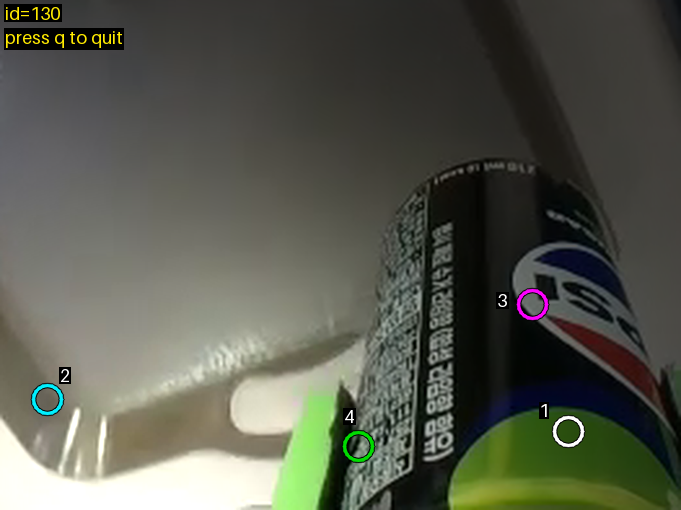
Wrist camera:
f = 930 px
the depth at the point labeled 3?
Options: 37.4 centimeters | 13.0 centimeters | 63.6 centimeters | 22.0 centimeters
13.0 centimeters
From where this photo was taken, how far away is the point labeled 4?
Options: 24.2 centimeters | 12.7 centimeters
12.7 centimeters
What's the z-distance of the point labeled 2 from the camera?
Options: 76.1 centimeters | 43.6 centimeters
43.6 centimeters
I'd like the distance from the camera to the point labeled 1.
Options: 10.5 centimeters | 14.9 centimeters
10.5 centimeters
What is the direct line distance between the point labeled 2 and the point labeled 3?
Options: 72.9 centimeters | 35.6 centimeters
35.6 centimeters
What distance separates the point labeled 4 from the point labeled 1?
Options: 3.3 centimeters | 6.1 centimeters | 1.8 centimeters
3.3 centimeters
